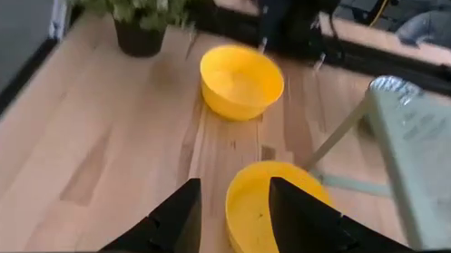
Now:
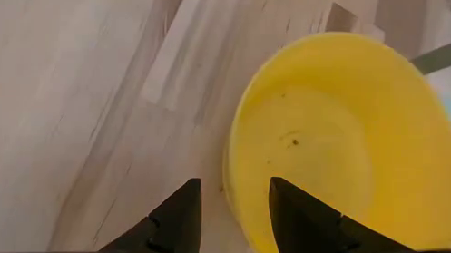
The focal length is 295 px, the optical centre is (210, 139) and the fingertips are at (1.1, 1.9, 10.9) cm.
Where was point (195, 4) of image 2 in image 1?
[197, 160]
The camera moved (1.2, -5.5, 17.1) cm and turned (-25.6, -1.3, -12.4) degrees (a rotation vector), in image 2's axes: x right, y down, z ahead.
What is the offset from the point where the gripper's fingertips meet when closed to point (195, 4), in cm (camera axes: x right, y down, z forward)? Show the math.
Same point in image 1: (197, 160)
Lens distortion: small, but the shift is too small to rely on once the turn is undone
Depth: about 16.8 cm
Right of the camera = (x - centre x) * depth / focal length = (195 - 210) * 16.8 / 295 = -0.9 cm
Down from the camera = (y - centre y) * depth / focal length = (4 - 139) * 16.8 / 295 = -7.7 cm
From the fingertips = (right, down, depth) - fingertips = (-0.9, -7.7, 16.8) - (1.1, 1.9, 10.9) = (-2.0, -9.6, 5.9) cm
Would the fingertips close on that exact spot? no
